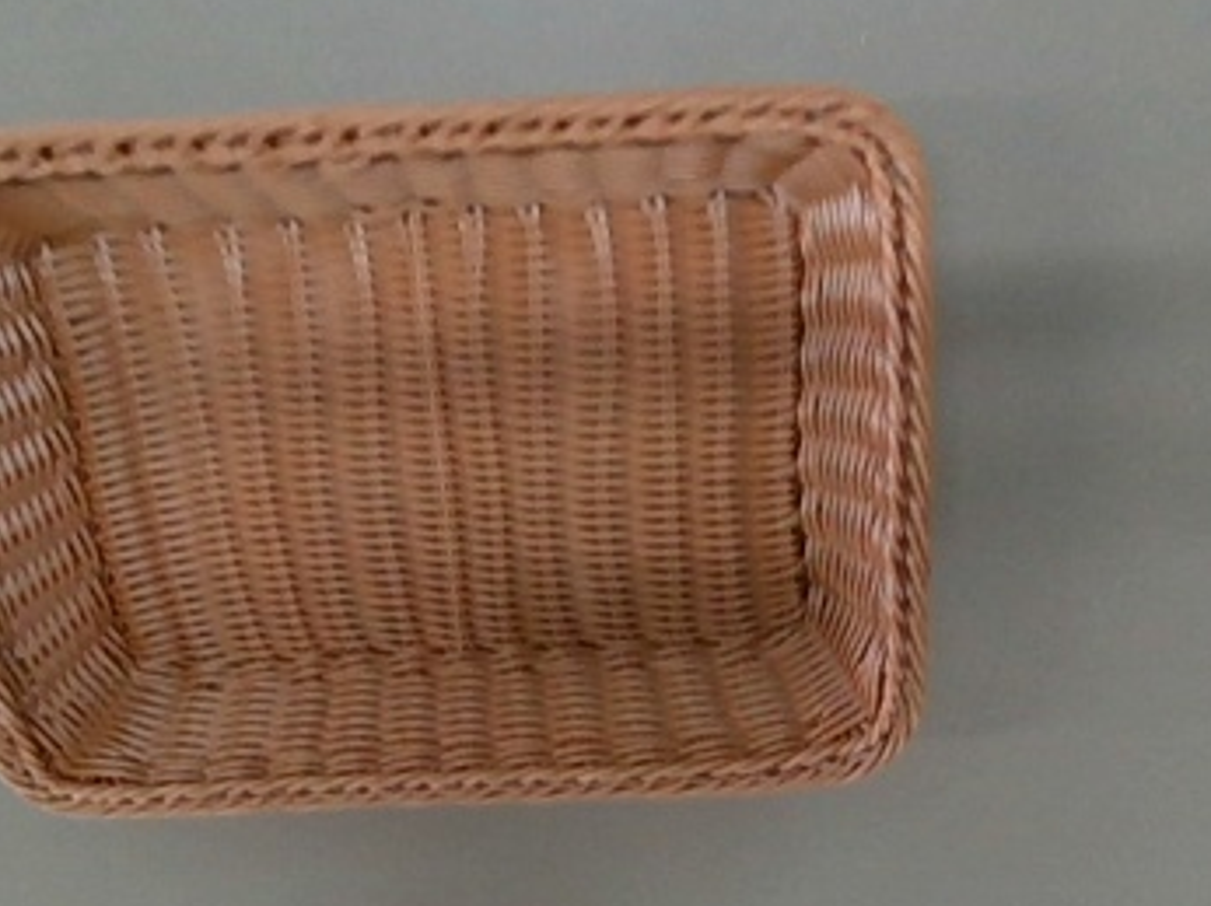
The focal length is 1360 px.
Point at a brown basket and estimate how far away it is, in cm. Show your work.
Location: (369, 453)
Edge pixels: (382, 110), (413, 798)
Span in the image = √((413 - 382)² + (798 - 110)²) = 689 px
Actual span ≈ 24.2 cm
Distance from the camera = focal length × actual span / span in the image = 1360 × 24.2 / 689 = 47.8 cm
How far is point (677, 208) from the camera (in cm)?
47.5
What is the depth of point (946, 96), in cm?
46.2
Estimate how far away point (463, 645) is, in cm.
54.0
